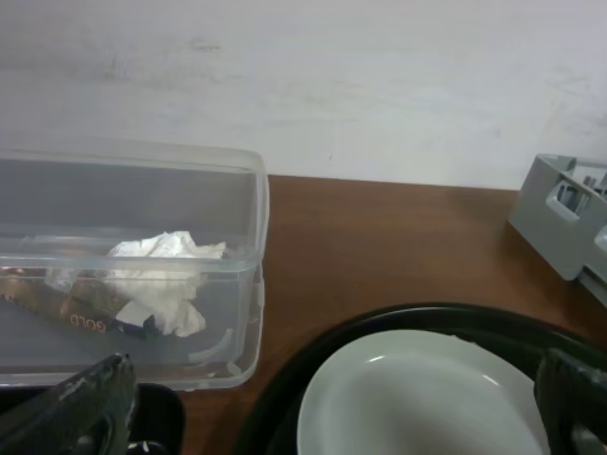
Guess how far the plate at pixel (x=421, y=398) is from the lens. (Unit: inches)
About 12 in
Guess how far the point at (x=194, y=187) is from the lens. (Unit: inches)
About 16 in
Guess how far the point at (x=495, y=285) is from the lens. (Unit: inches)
About 17 in
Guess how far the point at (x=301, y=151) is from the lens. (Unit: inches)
About 24 in
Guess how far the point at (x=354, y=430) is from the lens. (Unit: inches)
About 11 in
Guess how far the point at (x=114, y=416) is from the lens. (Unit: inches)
About 4 in
